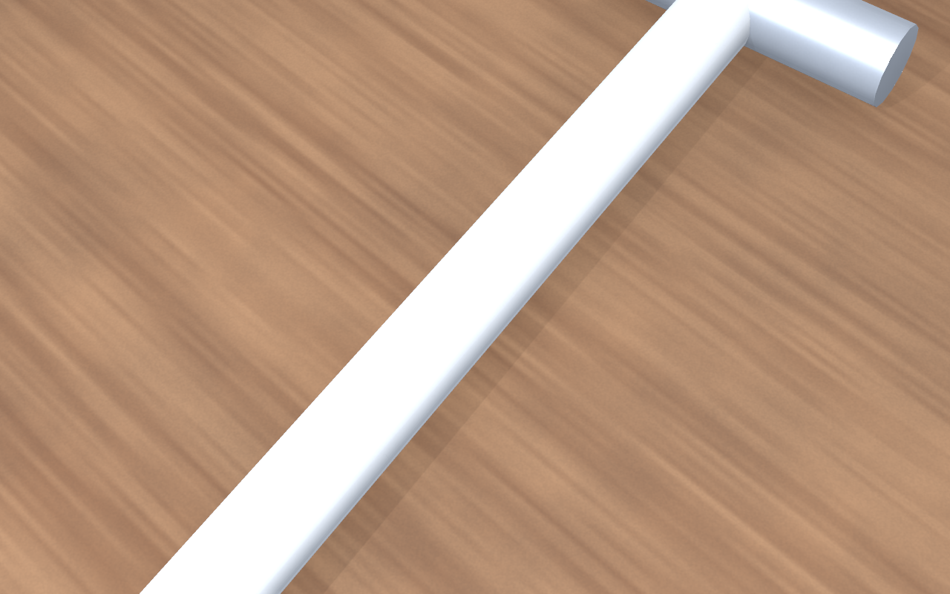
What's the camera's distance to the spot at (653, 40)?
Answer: about 44.1cm
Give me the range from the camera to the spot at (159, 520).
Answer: about 37.8cm
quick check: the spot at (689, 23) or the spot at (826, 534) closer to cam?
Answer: the spot at (826, 534)
